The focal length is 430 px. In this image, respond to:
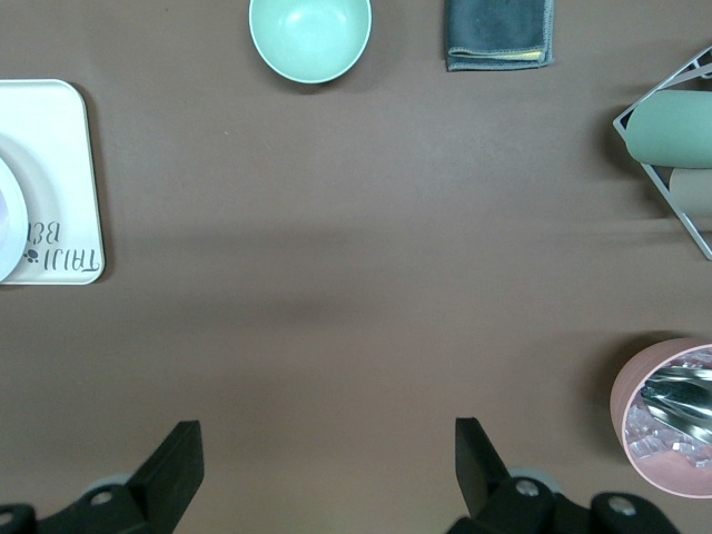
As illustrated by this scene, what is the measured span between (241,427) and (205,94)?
46.3 cm

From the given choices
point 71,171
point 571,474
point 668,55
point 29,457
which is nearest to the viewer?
point 668,55

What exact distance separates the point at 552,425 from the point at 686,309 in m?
0.23

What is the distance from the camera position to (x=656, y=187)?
53.2 centimetres

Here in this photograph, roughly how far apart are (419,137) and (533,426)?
0.43 meters

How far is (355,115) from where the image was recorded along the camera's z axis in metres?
0.54

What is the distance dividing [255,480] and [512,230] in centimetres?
51.8

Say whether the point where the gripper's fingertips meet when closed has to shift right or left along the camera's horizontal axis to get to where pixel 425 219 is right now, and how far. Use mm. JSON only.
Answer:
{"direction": "right", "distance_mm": 97}

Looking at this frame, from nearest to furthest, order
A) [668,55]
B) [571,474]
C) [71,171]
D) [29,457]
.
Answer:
[668,55], [71,171], [571,474], [29,457]

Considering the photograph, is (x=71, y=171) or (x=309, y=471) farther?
(x=309, y=471)

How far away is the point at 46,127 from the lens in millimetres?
556

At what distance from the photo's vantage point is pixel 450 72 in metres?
0.52

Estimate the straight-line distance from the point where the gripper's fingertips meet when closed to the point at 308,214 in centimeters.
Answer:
42.5

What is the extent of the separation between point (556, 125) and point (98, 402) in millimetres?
741

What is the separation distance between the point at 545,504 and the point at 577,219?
0.52 meters

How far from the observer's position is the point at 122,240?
584mm

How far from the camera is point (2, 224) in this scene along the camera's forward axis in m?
0.59

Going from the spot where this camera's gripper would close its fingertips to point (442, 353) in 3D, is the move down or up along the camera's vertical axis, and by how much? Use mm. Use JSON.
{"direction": "down", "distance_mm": 56}

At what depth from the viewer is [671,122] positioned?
0.42 metres

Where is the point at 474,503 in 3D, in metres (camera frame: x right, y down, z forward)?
(0.034, 0.068, 0.124)

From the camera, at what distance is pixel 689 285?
55.5 cm

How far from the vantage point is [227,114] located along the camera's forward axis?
1.787 feet

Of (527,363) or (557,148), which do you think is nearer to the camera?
(557,148)

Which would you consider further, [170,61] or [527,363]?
[527,363]

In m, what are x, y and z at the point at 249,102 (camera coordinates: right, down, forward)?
(-0.137, -0.209, 0.541)

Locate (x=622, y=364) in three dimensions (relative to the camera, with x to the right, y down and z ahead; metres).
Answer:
(0.359, 0.130, 0.581)

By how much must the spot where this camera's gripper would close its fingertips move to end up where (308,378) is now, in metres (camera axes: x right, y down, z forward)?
(-0.060, 0.096, 0.445)
